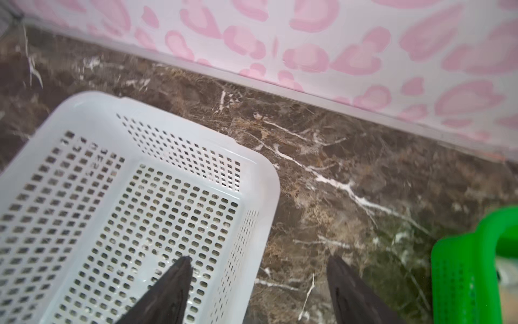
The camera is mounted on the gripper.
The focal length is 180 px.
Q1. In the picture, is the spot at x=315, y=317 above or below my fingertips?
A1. below

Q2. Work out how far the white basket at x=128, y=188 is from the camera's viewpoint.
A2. roughly 28.8 cm

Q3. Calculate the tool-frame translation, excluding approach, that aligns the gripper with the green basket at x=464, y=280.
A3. right 23.0 cm / down 11.0 cm

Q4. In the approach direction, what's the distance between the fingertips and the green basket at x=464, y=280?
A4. roughly 5.9 cm

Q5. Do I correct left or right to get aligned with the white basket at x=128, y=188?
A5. left

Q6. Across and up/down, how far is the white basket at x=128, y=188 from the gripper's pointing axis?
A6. left 20.2 cm / down 7.6 cm

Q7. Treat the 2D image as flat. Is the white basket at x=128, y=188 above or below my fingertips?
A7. above

